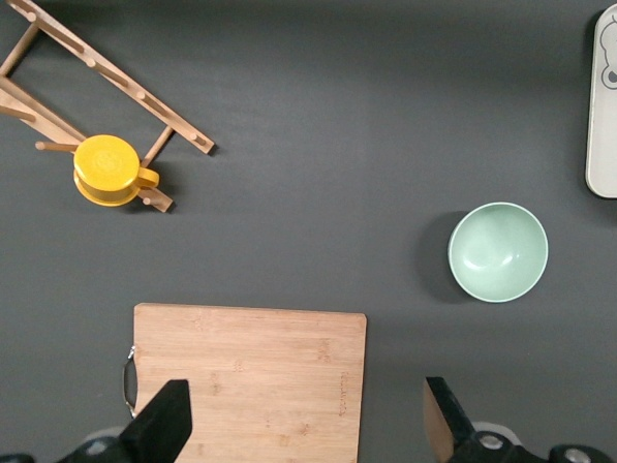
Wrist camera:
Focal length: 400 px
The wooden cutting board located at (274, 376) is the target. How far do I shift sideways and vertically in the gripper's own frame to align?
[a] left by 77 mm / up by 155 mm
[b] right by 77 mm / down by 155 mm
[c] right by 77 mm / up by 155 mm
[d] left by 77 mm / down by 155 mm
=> d
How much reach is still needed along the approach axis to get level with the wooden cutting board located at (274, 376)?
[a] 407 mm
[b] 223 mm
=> a
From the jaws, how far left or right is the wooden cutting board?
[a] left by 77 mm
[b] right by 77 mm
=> a
